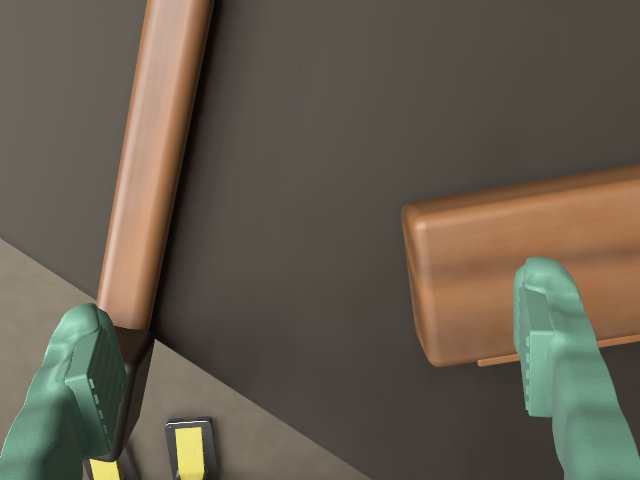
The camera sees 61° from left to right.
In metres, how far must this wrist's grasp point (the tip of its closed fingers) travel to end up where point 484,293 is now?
0.176

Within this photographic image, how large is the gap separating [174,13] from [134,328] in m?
0.192

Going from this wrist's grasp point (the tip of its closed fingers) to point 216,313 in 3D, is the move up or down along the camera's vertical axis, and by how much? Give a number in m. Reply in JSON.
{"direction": "down", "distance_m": 0.023}

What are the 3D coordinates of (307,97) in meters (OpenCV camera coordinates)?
(-0.008, -0.088, 0.334)

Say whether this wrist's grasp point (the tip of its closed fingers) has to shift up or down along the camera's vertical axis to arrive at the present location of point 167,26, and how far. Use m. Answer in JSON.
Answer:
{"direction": "up", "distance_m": 0.144}

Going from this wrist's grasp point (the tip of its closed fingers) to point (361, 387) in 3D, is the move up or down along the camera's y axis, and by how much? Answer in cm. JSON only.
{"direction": "down", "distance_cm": 7.9}

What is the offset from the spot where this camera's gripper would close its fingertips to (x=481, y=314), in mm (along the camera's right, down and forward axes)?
(99, 17, 148)

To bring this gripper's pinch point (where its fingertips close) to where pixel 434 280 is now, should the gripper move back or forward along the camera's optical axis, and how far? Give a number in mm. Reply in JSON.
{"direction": "forward", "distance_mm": 142}

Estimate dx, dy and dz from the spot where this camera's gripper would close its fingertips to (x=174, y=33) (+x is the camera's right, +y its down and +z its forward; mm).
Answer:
(-78, -141, 122)

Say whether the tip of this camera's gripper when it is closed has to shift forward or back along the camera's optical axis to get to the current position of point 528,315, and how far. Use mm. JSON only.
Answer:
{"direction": "back", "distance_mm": 36}

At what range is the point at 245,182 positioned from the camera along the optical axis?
0.347m

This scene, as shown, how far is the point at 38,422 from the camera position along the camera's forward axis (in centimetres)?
12.2

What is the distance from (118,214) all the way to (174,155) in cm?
5.0

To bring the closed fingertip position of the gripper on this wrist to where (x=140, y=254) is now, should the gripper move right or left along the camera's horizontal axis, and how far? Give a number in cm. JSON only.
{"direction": "left", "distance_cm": 10.8}

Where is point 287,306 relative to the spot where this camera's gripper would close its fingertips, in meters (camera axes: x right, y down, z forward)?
(-0.020, 0.018, 0.197)

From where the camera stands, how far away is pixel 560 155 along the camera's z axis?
0.348 m

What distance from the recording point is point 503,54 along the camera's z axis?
330 millimetres

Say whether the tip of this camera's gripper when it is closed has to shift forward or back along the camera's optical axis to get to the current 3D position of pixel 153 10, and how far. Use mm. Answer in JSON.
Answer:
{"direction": "forward", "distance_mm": 120}

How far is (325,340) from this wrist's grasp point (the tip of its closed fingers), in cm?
21.0

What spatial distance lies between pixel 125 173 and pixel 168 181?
0.082 feet
